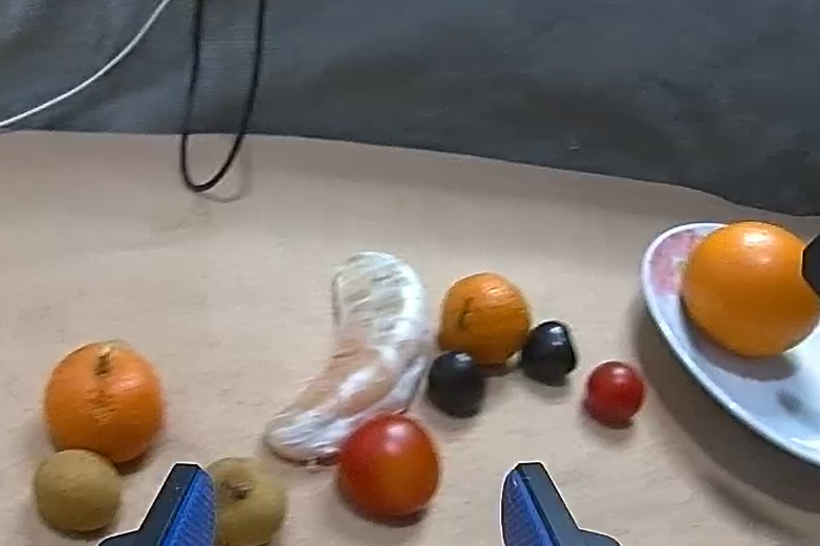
Scanning the image like a line of English text, which would you come to first, the small tangerine at pixel (105, 401) or the red tomato at pixel (388, 464)? -> The small tangerine.
After swapping the small tomato at pixel (616, 391) with the red tomato at pixel (388, 464), is the small tomato at pixel (616, 391) on the left or right side of the red tomato at pixel (388, 464), as seen by the camera? -> Left.
After releasing the small tomato at pixel (616, 391), which way in the camera image should the wrist move to get to the small tangerine at pixel (105, 401), right or left? -> Left.
